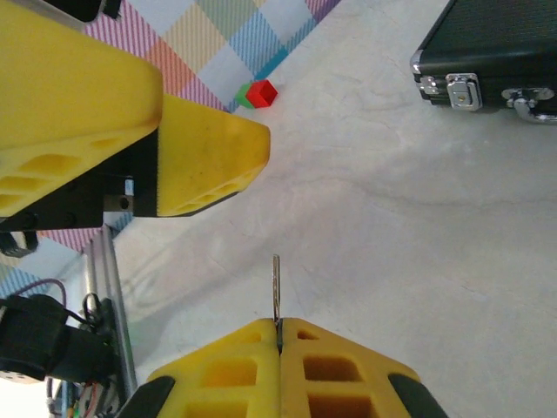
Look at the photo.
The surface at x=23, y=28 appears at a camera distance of 6.5 centimetres.
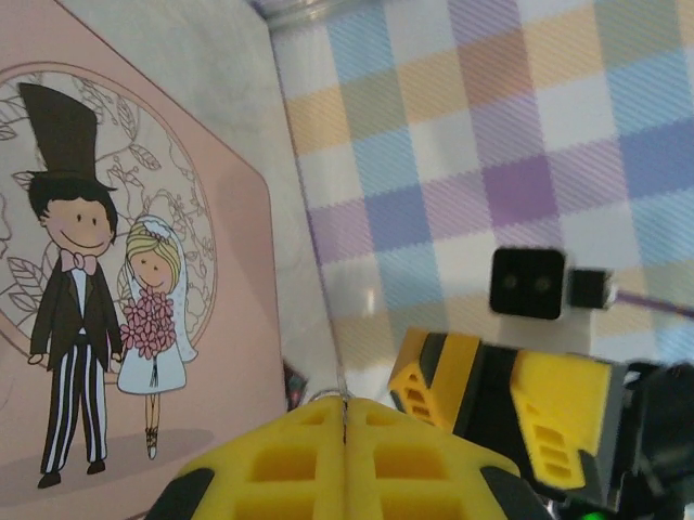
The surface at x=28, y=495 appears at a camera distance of 10.8 centimetres.
